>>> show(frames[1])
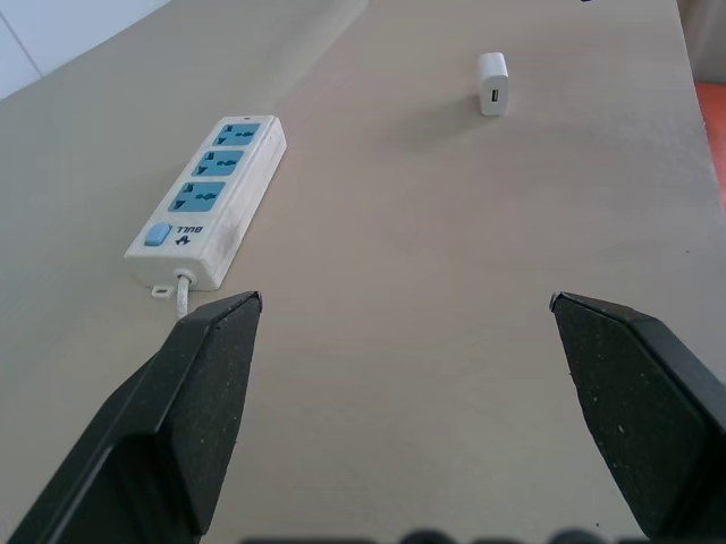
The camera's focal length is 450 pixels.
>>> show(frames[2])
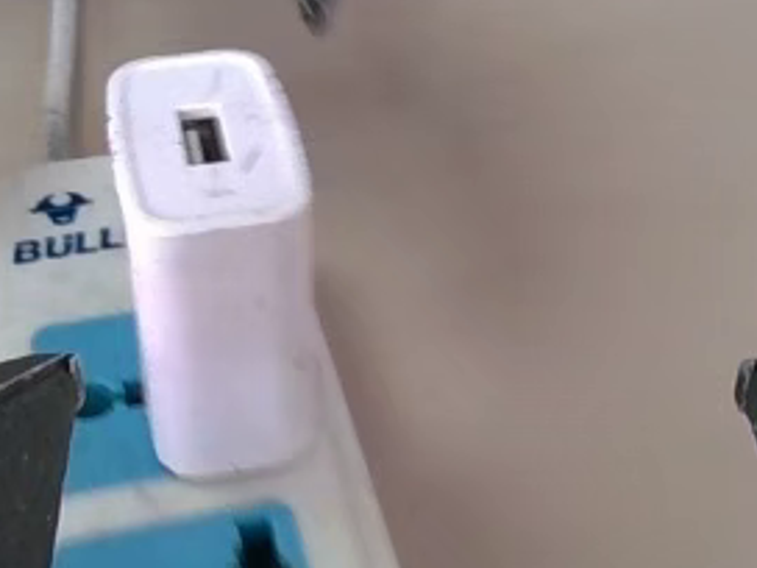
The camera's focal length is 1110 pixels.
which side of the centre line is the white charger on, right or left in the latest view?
left

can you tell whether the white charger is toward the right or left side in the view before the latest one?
right

